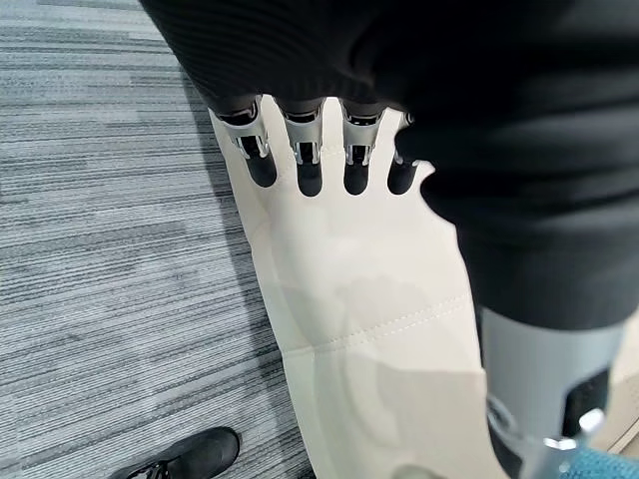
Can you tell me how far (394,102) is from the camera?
0.062 meters

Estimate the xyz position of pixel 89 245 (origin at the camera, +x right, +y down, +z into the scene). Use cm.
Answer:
(-40.5, -2.0, 53.7)

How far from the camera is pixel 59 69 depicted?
0.615 meters

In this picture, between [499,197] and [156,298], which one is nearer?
[499,197]

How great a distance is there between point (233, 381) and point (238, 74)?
552 mm

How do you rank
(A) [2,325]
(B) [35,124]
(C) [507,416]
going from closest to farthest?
(C) [507,416]
(A) [2,325]
(B) [35,124]

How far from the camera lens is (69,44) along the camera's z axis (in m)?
0.640

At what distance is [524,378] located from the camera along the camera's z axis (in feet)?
0.209

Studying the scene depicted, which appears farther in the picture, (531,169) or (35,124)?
(35,124)

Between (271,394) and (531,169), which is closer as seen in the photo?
(531,169)

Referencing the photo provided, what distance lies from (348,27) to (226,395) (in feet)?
1.896

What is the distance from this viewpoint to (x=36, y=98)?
58.3 centimetres

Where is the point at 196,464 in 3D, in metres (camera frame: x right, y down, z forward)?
(-0.194, 0.309, 0.468)

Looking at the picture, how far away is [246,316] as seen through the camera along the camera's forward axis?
1.916 feet

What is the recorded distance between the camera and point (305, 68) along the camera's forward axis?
71 mm

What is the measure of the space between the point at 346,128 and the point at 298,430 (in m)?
0.544

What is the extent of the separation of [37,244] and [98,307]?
5.73 inches

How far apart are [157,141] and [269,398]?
54.7 cm

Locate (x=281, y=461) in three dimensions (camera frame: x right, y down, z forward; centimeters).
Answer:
(-7.6, 34.3, 52.7)

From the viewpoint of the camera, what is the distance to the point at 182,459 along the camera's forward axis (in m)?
0.468

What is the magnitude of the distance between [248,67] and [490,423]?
3.99 inches

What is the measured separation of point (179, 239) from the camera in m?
0.588

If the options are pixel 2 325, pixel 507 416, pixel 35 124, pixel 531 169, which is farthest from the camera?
pixel 35 124
